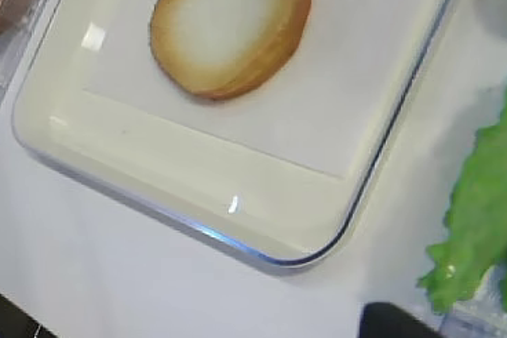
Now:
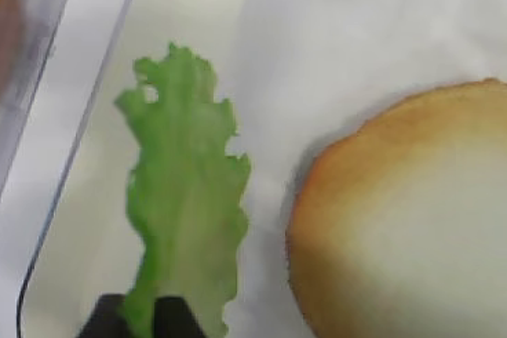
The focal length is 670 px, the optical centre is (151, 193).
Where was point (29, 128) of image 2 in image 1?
[32, 39]
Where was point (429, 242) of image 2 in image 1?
[204, 5]
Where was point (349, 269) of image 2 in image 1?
[173, 28]
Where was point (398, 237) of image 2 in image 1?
[193, 7]
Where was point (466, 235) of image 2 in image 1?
out of view
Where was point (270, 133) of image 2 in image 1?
out of view
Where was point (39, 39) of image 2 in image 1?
out of view
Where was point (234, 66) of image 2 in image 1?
out of view
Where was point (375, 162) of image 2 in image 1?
out of view
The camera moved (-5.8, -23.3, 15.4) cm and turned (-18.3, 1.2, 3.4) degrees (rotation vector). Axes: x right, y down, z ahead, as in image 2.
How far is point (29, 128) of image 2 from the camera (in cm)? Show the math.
Match in image 1: (32, 39)
Lens distortion: small
Without the rotation = (32, 39) rotated by (18.3, -1.2, -3.4) degrees = (-17, -205)
Disparity in y = -205 - 128 = -333 px
Pixels from centre = -205 - 193 = -398 px
Depth = (focal length * move down - pixels from centre * move ahead) / disparity = (670 * (-23.3) - (-398) * 15.4) / (-333) = (-15611 - (-6129.2)) / (-333) = -9481.8 / (-333) = 28.5 cm
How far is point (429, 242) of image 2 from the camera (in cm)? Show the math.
Match in image 1: (204, 5)
Lens distortion: small
Without the rotation = (204, 5) rotated by (18.3, -1.2, -3.4) degrees = (177, -261)
Disparity in y = -261 - 242 = -503 px
Pixels from centre = -261 - 193 = -454 px
Depth = (focal length * move down - pixels from centre * move ahead) / disparity = (670 * (-23.3) - (-454) * 15.4) / (-503) = (-15611 - (-6991.6)) / (-503) = -8619.4 / (-503) = 17.1 cm
